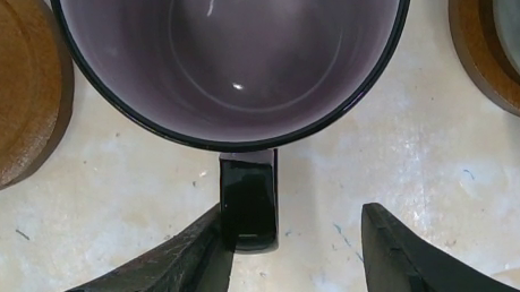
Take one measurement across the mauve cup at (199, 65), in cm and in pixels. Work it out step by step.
Physical size ~ 7.6 cm
Edges: (78, 65), (385, 65)
Size in pixels = 385 - 78 = 307 px
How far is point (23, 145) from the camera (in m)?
0.191
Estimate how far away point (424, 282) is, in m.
0.082
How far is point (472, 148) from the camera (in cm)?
20.9
